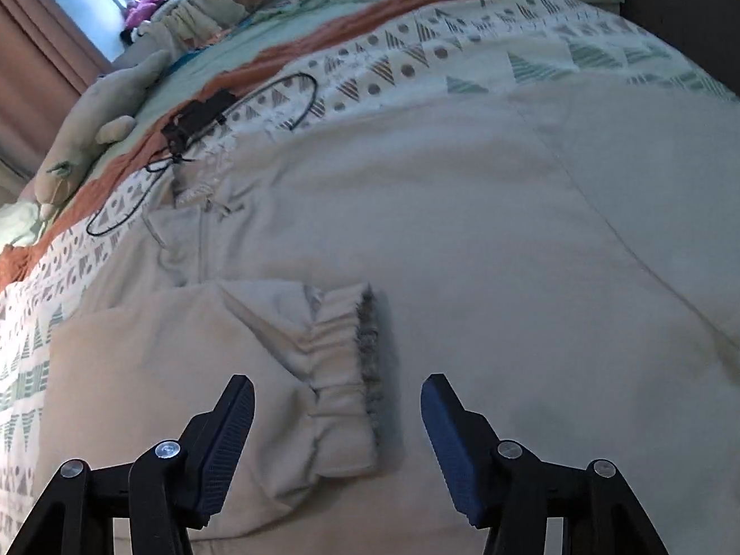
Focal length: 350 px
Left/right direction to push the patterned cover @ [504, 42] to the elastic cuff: left.
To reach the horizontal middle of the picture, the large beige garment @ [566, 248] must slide left.
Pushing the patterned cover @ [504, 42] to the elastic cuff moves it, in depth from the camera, closer
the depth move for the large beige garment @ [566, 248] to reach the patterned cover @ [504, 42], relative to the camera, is farther
